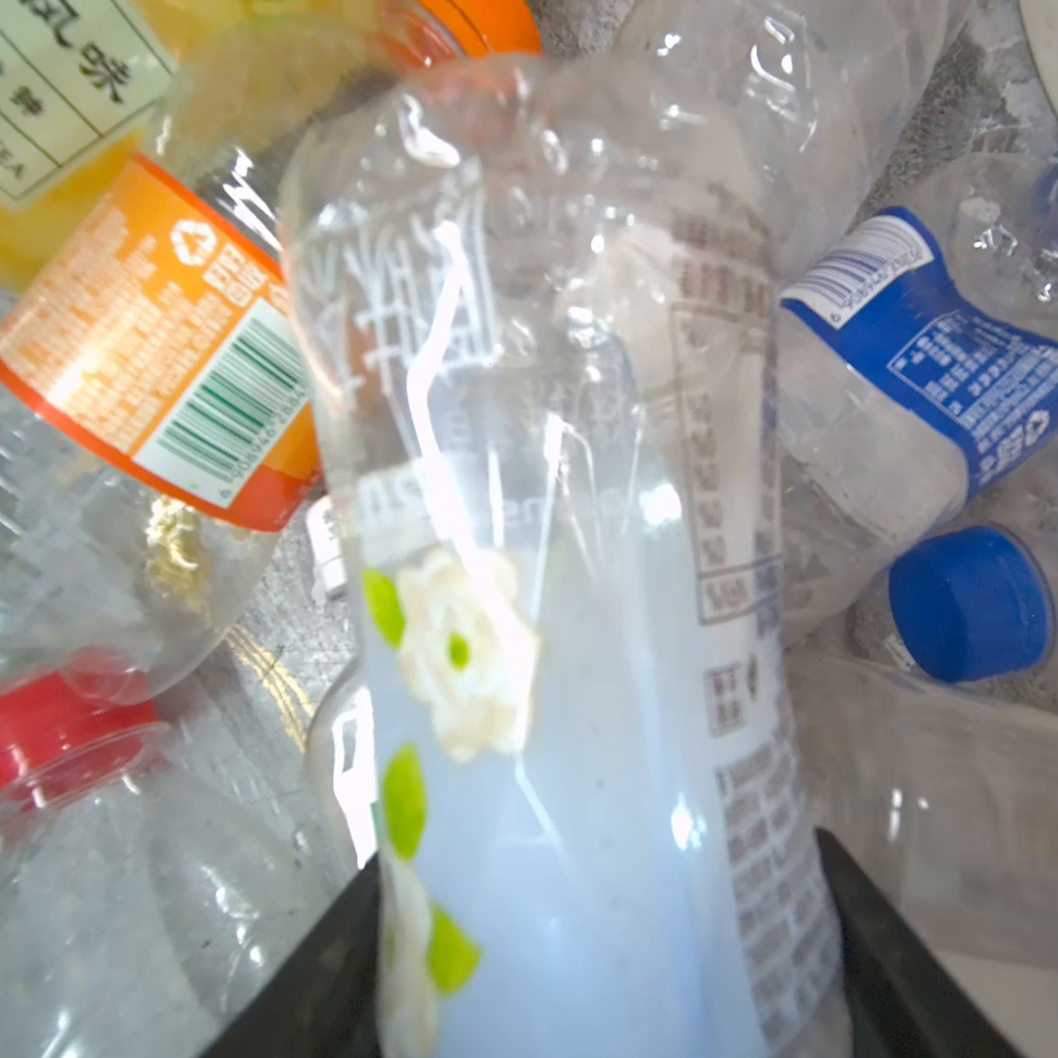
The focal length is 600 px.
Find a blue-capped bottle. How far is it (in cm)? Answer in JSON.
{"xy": [972, 316], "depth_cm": 13.0}
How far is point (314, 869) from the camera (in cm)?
15.3
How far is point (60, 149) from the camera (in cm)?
11.1
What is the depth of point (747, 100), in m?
0.11
